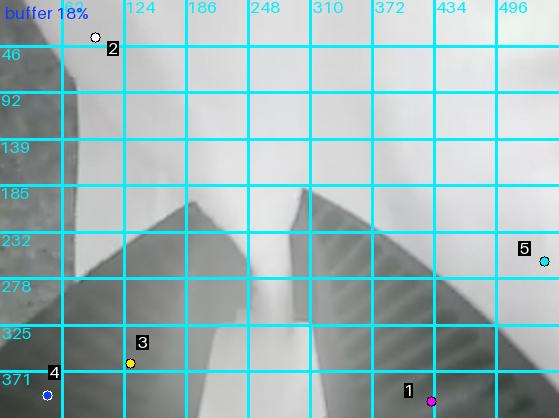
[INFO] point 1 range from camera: 0.09 m
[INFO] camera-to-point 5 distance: 0.15 m
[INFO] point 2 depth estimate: 0.13 m
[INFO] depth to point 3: 0.10 m
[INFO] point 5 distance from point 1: 0.06 m
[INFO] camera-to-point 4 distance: 0.09 m
